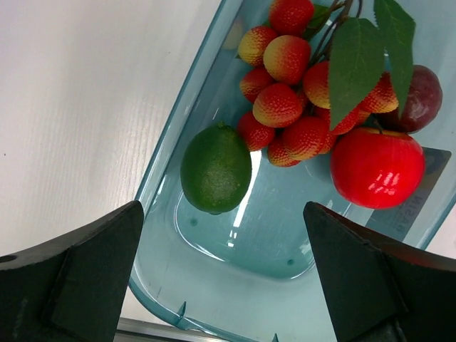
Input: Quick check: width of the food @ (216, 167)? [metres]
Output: 0.064 metres
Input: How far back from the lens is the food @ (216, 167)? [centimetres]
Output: 23.8 centimetres
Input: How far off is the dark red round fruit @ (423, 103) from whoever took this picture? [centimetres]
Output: 25.0 centimetres
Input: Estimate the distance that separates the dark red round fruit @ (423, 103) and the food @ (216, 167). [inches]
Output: 7.8 inches
